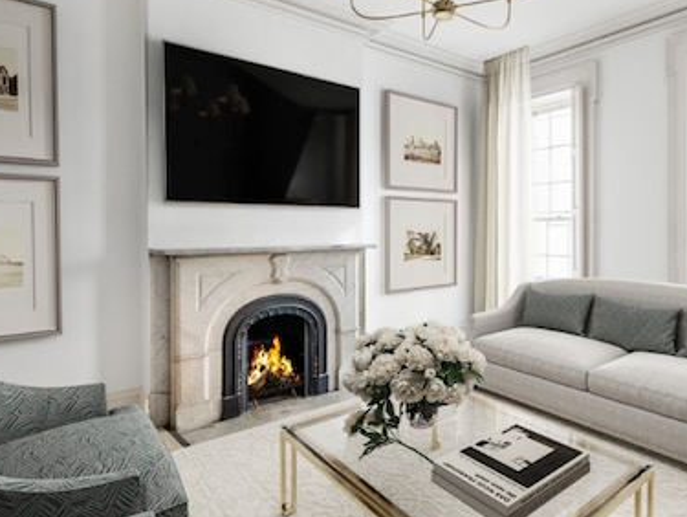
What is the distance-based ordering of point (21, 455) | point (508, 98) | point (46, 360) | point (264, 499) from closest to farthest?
point (21, 455), point (264, 499), point (46, 360), point (508, 98)

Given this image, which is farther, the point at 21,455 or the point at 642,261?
the point at 642,261

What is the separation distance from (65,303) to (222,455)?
130cm

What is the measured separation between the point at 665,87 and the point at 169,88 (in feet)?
11.8

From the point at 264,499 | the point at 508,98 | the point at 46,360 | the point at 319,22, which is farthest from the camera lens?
the point at 508,98

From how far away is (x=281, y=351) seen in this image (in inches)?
153

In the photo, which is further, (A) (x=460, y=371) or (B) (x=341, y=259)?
(B) (x=341, y=259)

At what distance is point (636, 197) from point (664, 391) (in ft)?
6.46

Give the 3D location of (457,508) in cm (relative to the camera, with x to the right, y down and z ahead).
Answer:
(37, 79, 155)

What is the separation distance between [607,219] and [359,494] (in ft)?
11.1

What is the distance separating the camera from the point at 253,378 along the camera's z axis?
3711 mm

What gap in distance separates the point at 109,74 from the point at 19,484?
2541 mm

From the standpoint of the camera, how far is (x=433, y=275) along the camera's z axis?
471 cm

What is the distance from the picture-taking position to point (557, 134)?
446cm

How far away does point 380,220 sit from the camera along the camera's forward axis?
4391 millimetres

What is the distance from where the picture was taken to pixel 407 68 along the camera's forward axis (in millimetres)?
4466

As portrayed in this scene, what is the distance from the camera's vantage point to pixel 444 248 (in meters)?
4.79

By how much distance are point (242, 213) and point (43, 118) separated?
4.05 ft

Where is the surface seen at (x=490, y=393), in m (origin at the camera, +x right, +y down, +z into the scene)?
(1.09, 0.97, 3.46)

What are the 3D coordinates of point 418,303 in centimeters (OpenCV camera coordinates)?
(76, 43, 468)

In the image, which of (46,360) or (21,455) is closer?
(21,455)

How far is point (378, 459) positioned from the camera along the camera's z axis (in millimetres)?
1876

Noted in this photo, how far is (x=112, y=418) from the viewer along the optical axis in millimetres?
2096
